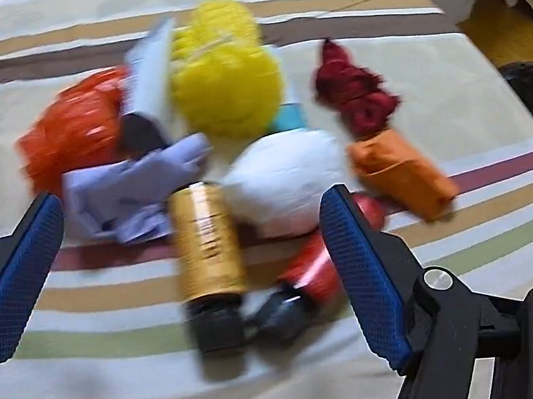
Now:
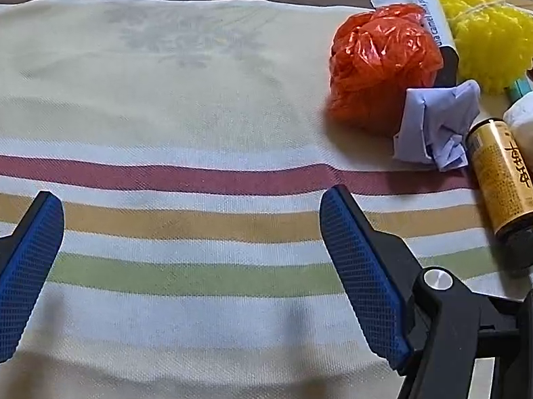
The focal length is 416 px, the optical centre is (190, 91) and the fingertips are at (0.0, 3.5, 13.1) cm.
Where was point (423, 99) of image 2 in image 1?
[78, 182]
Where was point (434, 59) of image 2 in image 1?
[97, 135]
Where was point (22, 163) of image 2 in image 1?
out of view
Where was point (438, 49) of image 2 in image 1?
[115, 121]
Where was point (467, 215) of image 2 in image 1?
[160, 289]
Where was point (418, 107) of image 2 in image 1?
[71, 191]
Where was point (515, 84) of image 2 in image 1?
[275, 120]
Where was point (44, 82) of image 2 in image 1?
out of view
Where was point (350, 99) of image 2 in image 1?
[31, 183]
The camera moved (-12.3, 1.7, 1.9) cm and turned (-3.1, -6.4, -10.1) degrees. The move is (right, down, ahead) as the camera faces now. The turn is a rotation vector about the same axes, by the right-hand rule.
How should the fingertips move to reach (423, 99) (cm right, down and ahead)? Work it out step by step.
Match in image 1: (78, 182)
Lens distortion: too large to triangulate
Depth by eye ≈ 14.5 cm
Right of the camera ≈ 9.1 cm
Down from the camera ≈ 0.3 cm
Offset = (right, down, depth) - fingertips = (9.1, 0.3, 14.5) - (0.0, 3.5, 13.1) = (9.1, -3.2, 1.4) cm
If I closed now, would that point be between the fingertips? no
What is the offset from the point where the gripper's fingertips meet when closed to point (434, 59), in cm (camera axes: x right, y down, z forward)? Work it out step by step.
Match in image 1: (97, 135)
Lens distortion: too large to triangulate
Depth by eye ≈ 15.4 cm
Right of the camera ≈ 10.3 cm
Down from the camera ≈ -1.4 cm
Offset = (right, down, depth) - fingertips = (10.3, -1.4, 15.4) - (0.0, 3.5, 13.1) = (10.3, -4.9, 2.3) cm
If I closed now, would that point be between the fingertips? no
